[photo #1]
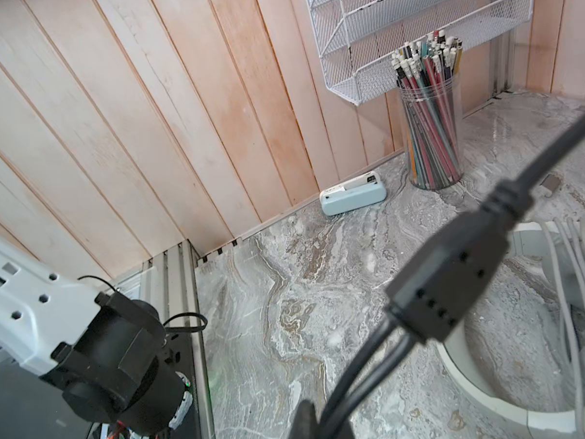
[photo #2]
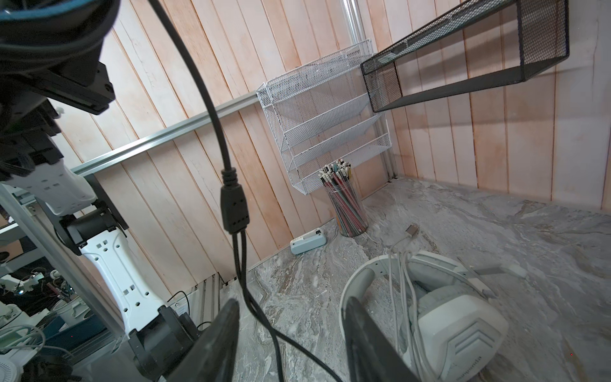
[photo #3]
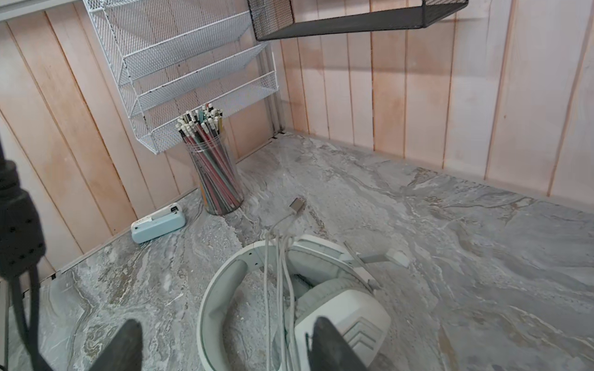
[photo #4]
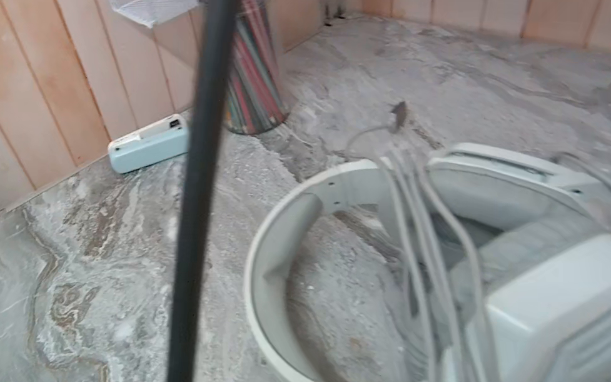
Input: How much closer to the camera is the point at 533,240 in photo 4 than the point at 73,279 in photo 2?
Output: 31.4 centimeters
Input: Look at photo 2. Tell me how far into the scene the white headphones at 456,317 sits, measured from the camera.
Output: 23.0 centimeters
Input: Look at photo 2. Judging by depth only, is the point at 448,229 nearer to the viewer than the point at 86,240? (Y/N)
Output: N
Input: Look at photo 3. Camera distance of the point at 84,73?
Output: 53.4 centimeters
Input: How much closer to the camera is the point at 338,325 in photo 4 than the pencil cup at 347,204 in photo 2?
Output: 24.2 centimeters
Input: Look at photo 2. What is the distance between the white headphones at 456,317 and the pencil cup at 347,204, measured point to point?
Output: 34.7 centimeters
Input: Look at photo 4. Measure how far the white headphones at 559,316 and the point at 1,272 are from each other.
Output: 44.2 centimeters
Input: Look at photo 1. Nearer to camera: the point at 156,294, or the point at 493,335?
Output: the point at 493,335
